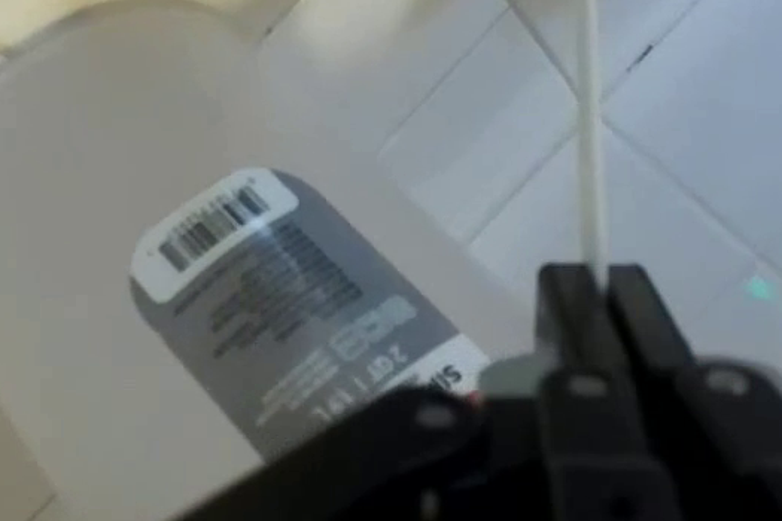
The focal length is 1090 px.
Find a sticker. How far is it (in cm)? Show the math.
Pixel: (282, 310)
Opposite edges: (218, 401), (372, 248)
Span in the image = √((372 - 218)² + (401 - 248)²) = 217 px
Physical span ≈ 4.9 cm
Depth = focal length · physical span / span in the image = 1090 · 4.9 / 217 = 24.6 cm
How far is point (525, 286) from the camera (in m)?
0.592
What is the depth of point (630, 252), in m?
0.575
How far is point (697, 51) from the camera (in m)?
0.575
